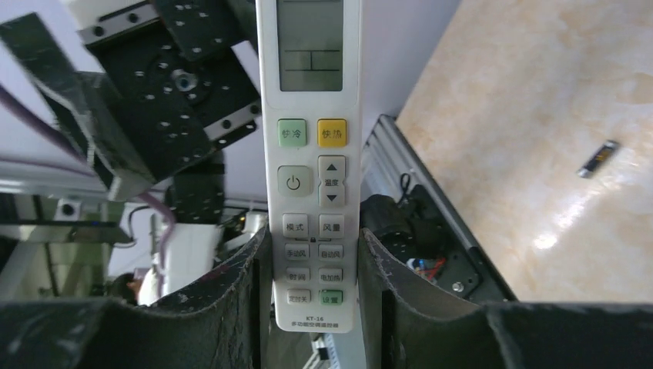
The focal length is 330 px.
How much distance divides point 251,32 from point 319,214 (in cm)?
12.4

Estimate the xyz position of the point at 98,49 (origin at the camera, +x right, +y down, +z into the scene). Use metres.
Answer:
(-0.129, -0.078, 0.187)

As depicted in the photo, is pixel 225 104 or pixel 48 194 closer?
pixel 225 104

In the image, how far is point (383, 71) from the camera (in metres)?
0.650

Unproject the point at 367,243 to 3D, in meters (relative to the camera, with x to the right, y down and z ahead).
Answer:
(0.015, 0.020, 0.119)

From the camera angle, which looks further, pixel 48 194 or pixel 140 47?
pixel 48 194

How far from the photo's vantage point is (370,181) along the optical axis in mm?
730

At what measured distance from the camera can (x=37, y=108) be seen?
0.556 metres

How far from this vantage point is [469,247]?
0.462 metres

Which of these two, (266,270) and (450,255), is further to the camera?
(450,255)

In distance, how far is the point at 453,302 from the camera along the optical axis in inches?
2.79

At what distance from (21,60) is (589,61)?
1.550 ft

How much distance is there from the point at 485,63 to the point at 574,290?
319 mm

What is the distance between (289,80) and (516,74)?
0.428 metres

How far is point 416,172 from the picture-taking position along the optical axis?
58.6cm

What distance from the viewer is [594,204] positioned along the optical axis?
1.092 ft

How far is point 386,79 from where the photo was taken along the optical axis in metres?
0.664
